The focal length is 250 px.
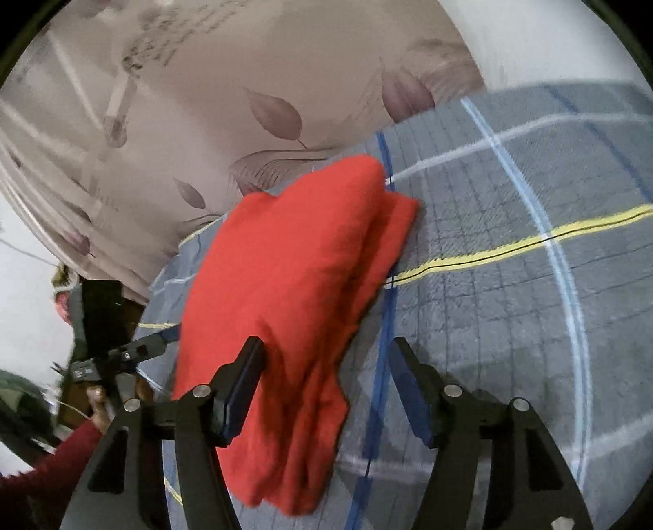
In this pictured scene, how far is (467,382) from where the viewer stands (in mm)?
95

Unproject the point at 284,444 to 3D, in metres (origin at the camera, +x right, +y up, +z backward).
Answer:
(-0.022, -0.087, -0.109)

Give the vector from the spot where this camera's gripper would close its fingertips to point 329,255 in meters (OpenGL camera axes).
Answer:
(0.001, 0.048, -0.006)

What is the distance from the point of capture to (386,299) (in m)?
0.150

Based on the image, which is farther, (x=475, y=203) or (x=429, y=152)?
(x=429, y=152)

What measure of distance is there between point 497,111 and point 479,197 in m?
0.119

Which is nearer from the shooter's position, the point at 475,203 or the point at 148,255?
the point at 475,203

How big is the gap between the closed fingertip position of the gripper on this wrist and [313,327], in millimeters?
14

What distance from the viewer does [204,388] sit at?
0.244 feet

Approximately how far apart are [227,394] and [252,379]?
22 millimetres

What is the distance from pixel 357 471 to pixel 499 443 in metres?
0.078

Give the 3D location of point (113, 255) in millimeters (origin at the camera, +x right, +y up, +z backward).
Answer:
(-753, 77, -658)

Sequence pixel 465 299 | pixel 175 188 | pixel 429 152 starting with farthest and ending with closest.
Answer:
pixel 175 188 → pixel 429 152 → pixel 465 299

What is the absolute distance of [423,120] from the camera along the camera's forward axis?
0.705ft

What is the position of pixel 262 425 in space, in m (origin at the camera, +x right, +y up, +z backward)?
(-0.032, -0.075, -0.108)

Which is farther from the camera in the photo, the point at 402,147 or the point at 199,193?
the point at 199,193

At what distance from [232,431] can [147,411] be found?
0.032m

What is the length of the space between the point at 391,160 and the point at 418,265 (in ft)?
0.430

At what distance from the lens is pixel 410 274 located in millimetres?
148

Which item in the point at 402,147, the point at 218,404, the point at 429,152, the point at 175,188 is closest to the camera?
the point at 218,404

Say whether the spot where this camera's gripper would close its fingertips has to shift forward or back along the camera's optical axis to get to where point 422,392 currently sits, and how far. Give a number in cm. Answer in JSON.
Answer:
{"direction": "back", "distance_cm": 5.4}

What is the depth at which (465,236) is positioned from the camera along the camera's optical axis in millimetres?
136

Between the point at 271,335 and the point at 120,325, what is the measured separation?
257mm

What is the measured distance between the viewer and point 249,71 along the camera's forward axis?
214 millimetres

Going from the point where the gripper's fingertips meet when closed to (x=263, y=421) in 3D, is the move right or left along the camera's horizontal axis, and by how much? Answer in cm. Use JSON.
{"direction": "left", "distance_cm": 3.2}

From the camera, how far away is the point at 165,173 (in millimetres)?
402

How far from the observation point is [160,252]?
0.644 meters
